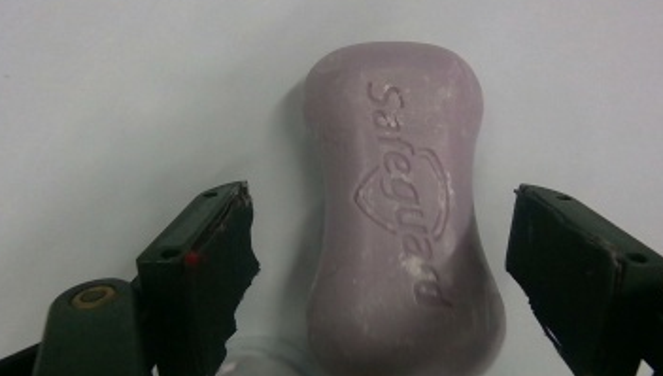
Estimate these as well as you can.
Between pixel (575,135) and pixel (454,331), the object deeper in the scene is pixel (575,135).
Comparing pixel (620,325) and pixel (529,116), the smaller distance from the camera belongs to pixel (620,325).
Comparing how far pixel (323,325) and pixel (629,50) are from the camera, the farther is pixel (629,50).
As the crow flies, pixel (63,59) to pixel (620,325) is 174 mm.
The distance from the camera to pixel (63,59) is 143 mm.
